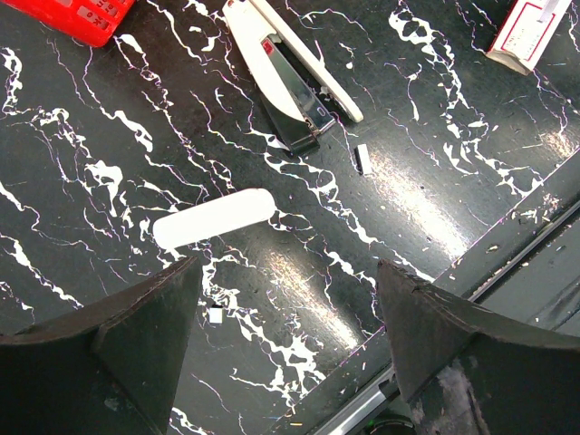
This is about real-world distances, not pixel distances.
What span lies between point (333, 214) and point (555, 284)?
0.685ft

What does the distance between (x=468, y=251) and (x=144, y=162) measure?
32.5cm

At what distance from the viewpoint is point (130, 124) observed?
0.342 meters

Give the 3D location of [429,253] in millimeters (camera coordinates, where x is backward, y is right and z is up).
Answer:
(-324, 127, -30)

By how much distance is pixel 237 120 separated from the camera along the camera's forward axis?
0.333 m

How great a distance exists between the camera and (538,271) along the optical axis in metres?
0.315

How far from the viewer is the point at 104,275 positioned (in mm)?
352

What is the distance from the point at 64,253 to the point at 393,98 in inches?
13.97

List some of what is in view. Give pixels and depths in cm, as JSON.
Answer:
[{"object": "short staple fragment", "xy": [362, 159], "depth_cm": 31.9}]

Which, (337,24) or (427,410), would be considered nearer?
(427,410)

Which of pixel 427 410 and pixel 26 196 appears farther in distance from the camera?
pixel 26 196

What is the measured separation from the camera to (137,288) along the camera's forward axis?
105 mm

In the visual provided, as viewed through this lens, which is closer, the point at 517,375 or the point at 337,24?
the point at 517,375

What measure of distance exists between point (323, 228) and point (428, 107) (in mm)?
145

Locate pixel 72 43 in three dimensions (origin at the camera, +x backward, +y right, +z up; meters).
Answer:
(-0.343, -0.214, 0.174)

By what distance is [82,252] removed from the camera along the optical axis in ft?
1.157

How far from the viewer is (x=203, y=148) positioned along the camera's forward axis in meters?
0.337

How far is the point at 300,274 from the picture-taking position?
33.5 cm
